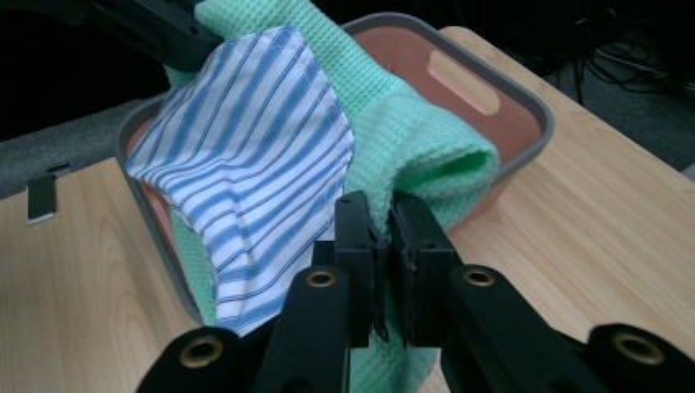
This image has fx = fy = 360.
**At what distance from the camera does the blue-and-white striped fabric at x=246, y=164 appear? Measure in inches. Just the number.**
5.7

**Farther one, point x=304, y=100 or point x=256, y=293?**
point x=304, y=100

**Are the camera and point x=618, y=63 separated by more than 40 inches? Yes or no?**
yes

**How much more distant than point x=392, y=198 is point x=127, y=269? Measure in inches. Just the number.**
7.0

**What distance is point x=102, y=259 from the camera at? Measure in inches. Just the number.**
11.1

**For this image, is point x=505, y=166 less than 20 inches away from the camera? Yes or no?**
yes

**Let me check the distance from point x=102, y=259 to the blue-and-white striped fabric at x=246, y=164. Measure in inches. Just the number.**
8.6

